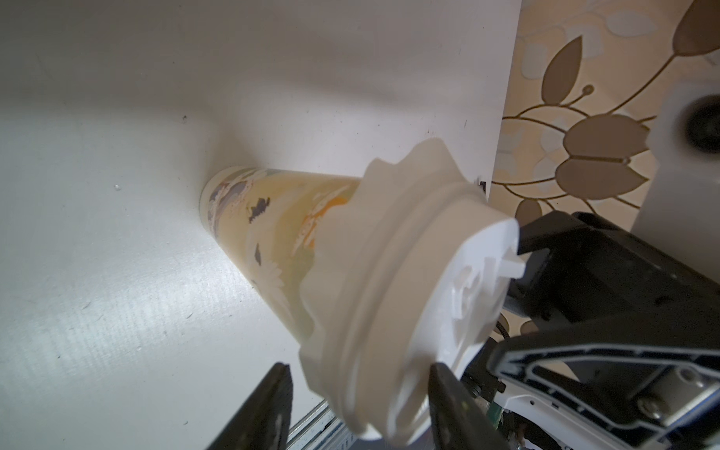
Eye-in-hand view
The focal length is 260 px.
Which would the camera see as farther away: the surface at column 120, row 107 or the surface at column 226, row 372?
the surface at column 226, row 372
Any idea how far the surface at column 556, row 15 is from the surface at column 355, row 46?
around 505 mm
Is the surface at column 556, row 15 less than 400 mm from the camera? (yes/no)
no
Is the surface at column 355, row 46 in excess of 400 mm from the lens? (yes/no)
no
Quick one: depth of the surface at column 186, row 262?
around 186 mm
